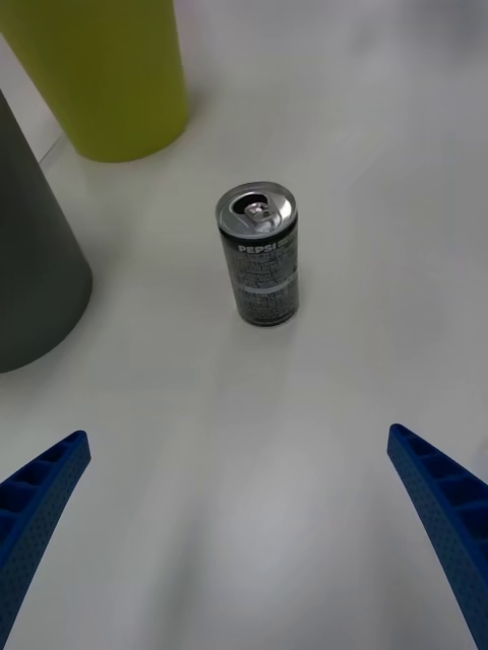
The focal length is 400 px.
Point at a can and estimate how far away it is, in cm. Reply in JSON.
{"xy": [259, 253], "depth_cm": 25.1}
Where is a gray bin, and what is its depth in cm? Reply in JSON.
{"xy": [31, 263], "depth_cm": 28.3}
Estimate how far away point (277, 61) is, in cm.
56.5
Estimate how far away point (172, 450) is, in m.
0.281
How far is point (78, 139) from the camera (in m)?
0.464
